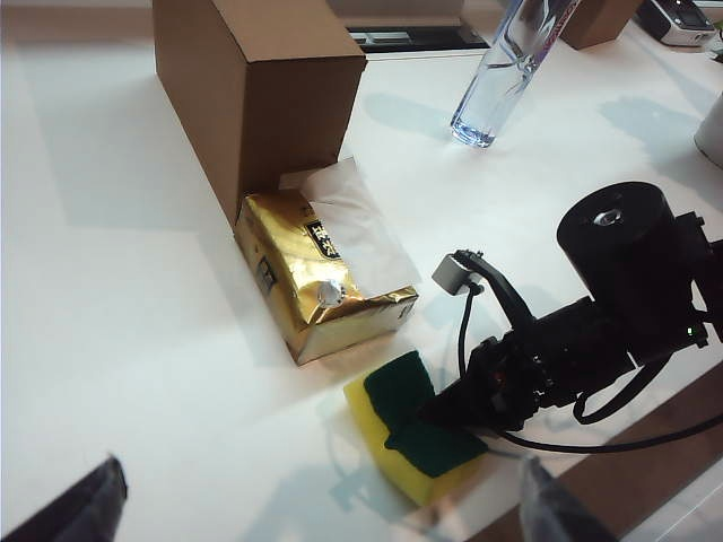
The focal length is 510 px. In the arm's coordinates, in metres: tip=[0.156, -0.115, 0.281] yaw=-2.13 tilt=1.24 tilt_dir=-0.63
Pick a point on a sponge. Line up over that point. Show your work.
Sponge: pixel (425, 457)
Spot straight below the gripper: below the image
Error right in the image ≈ 0.108 m
Error up in the image ≈ 0.110 m
Image right, in the arm's axes = (cos(yaw), sin(yaw)) = (cos(-2.13), sin(-2.13)) = (-0.531, -0.848)
Image up, in the arm's axes = (-sin(yaw), cos(yaw)) = (0.848, -0.531)
Move = error right × image right + error up × image up = 0.108 × (-0.531, -0.848) + 0.110 × (0.848, -0.531) = (0.036, -0.150) m
Target = tip + move = (0.156, -0.115) + (0.036, -0.150) = (0.192, -0.265) m
Distance to move = √(0.036² + (-0.150)²) = 0.154 m
Lined up before the move (within 0.02 m)? 0.154 ≥ 0.02, so no
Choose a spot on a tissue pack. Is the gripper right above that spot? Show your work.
Tissue pack: pixel (322, 313)
Spot straight below the gripper: below the image
Error right in the image ≈ 0.020 m
Error up in the image ≈ 0.189 m
Image right, in the arm's axes = (cos(yaw), sin(yaw)) = (cos(-2.13), sin(-2.13)) = (-0.531, -0.848)
Image up, in the arm's axes = (-sin(yaw), cos(yaw)) = (0.848, -0.531)
Move = error right × image right + error up × image up = 0.020 × (-0.531, -0.848) + 0.189 × (0.848, -0.531) = (0.150, -0.117) m
Target = tip + move = (0.156, -0.115) + (0.150, -0.117) = (0.306, -0.232) m
Distance to move = √(0.150² + (-0.117)²) = 0.190 m
Lined up (within 0.02 m)? 0.190 ≥ 0.02, so no
